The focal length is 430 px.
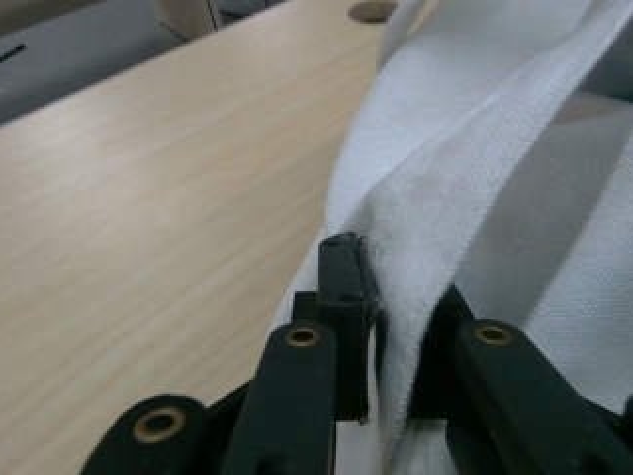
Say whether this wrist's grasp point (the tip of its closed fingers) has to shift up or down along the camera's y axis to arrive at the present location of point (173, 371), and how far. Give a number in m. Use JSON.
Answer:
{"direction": "down", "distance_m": 0.051}

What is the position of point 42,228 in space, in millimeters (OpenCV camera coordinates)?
(-156, -5, 249)

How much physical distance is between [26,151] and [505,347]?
1.094 feet

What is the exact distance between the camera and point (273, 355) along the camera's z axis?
0.218ft

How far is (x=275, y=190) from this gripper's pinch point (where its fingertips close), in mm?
149

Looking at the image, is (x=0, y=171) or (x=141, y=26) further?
(x=141, y=26)

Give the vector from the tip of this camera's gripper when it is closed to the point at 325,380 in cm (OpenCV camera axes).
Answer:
(-1.4, 1.4, -5.1)

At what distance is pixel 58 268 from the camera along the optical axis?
0.229 meters

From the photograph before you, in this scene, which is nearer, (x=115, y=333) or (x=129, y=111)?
(x=115, y=333)

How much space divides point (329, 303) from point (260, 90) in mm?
278

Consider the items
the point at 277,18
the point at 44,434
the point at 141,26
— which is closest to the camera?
the point at 44,434

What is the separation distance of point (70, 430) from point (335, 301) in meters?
0.153

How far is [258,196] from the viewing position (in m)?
0.250

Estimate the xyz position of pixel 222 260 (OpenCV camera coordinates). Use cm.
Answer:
(-4.8, 1.2, 22.2)

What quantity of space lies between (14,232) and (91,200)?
0.044m

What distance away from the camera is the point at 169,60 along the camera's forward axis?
0.368 meters

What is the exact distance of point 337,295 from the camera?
82mm

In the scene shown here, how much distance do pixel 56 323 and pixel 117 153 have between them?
0.126m

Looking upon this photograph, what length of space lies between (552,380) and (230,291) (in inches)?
6.62

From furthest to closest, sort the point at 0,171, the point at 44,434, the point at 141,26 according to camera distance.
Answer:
1. the point at 141,26
2. the point at 0,171
3. the point at 44,434

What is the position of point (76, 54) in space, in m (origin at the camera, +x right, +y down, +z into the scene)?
(-1.044, -0.797, 1.893)

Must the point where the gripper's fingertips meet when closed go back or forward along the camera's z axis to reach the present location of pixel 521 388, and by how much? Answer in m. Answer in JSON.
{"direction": "back", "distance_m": 0.054}

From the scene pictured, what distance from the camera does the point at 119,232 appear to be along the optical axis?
24.1cm

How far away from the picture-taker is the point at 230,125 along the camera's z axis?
0.297 metres

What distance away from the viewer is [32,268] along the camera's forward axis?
23.0 centimetres

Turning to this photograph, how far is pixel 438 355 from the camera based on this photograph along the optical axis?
0.080 m

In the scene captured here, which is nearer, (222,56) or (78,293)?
(78,293)
